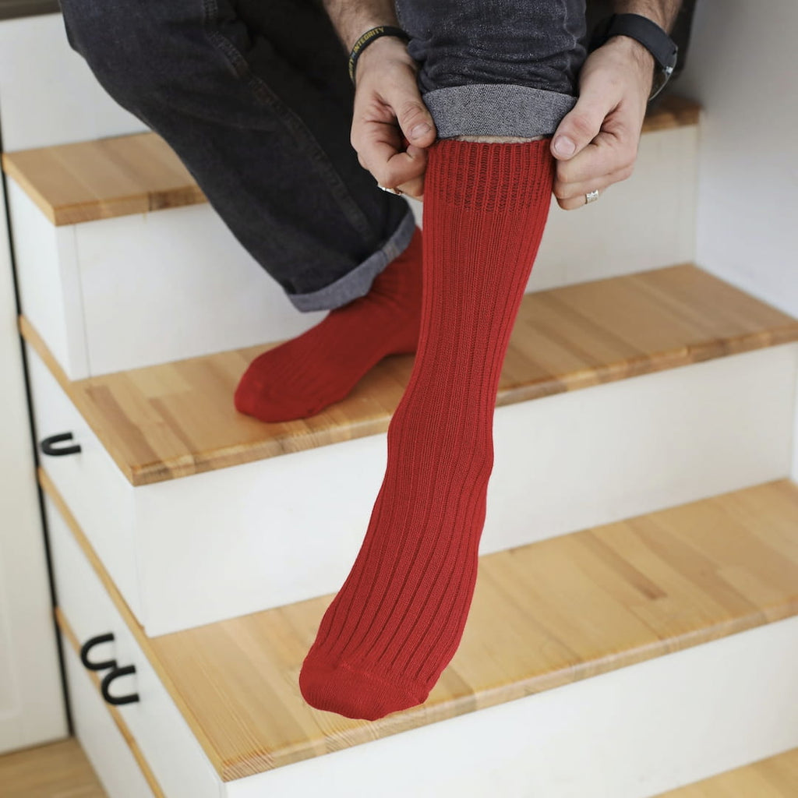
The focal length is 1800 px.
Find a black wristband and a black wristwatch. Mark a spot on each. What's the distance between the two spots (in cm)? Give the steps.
Black wristband: at (368, 40), depth ≈ 154.5 cm
Black wristwatch: at (645, 39), depth ≈ 151.3 cm
Gap across the image ≈ 23.4 cm
Depth gap = 154.5 - 151.3 = 3.2 cm
Distance = √(gap across the image² + depth gap²) = √(23.4² + 3.2²) = 23.6 cm
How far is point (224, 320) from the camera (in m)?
1.911
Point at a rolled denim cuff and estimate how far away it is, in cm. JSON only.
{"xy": [497, 110], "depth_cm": 139.8}
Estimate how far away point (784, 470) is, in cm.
199.4
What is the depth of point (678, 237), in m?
2.103
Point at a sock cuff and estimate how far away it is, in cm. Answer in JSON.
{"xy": [489, 174], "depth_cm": 140.6}
